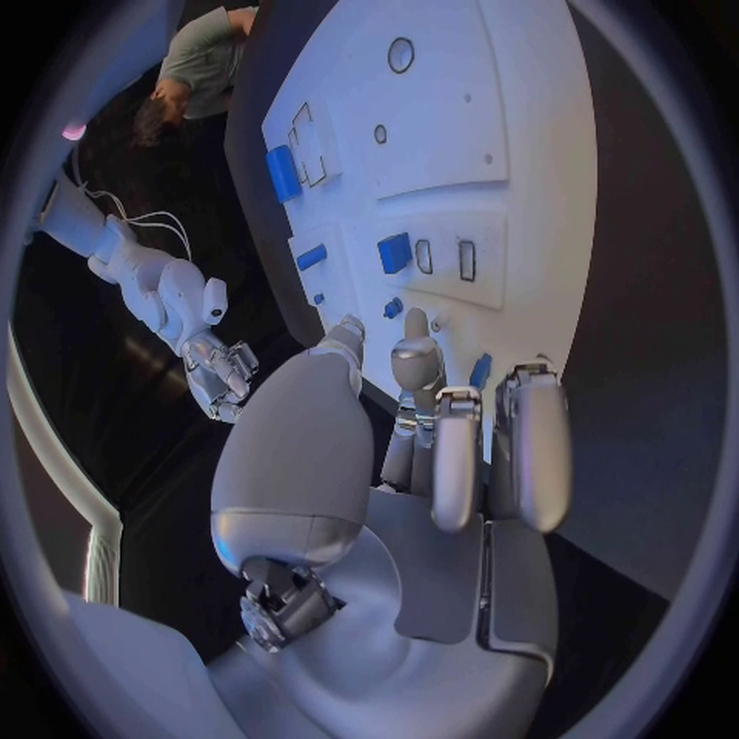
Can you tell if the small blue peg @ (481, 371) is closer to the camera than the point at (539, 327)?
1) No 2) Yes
1) No
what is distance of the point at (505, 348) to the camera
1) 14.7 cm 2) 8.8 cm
1) 14.7 cm
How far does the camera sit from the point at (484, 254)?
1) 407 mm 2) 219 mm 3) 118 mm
3) 118 mm
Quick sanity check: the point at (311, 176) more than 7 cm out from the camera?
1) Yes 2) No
1) Yes
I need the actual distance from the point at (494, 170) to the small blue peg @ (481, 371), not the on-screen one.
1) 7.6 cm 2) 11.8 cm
2) 11.8 cm
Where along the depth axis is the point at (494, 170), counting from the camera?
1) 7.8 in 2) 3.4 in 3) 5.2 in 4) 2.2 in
2) 3.4 in
